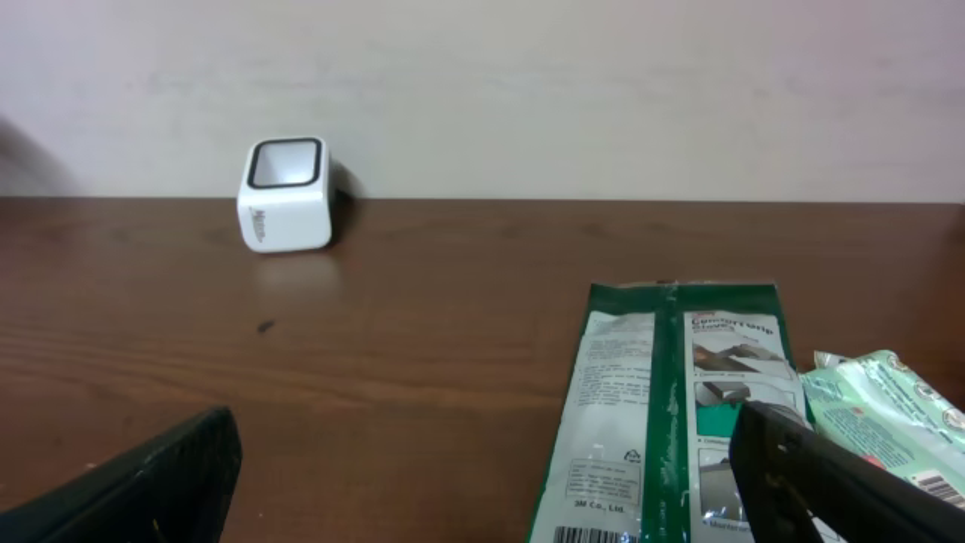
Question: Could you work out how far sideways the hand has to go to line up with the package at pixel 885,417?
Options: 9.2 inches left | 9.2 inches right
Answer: 9.2 inches right

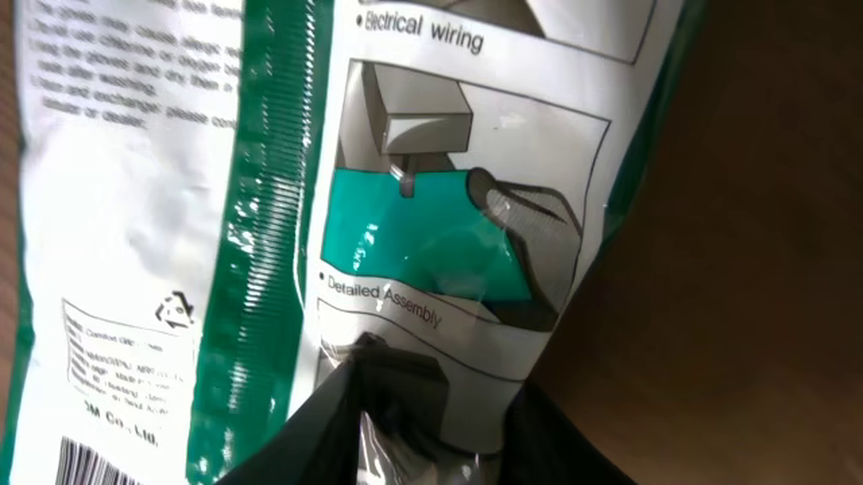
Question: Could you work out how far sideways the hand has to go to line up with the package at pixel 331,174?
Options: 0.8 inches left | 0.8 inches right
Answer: 0.8 inches left

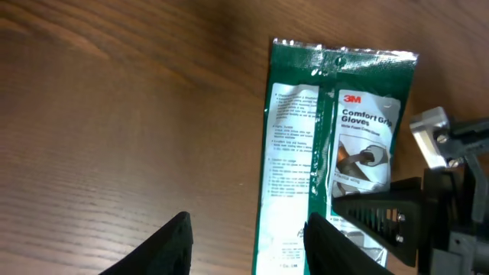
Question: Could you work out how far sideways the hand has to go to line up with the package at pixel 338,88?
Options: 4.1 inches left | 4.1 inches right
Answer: 4.1 inches right

